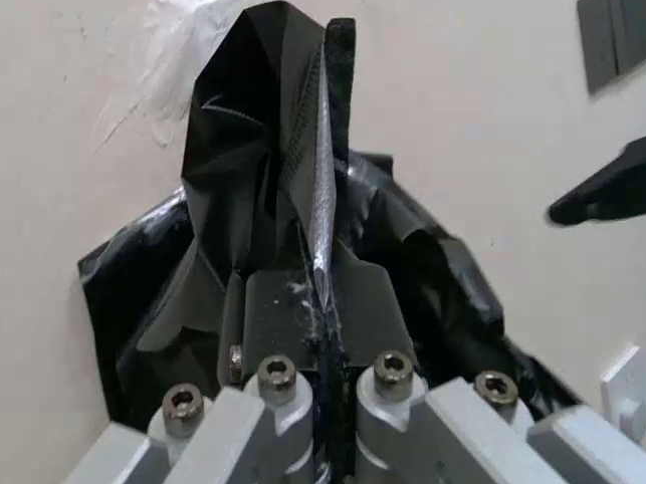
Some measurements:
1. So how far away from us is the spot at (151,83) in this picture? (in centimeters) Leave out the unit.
35.1
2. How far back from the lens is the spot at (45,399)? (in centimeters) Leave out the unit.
31.7
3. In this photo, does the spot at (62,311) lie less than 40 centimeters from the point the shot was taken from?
Yep.
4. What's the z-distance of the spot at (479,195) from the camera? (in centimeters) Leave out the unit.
56.3
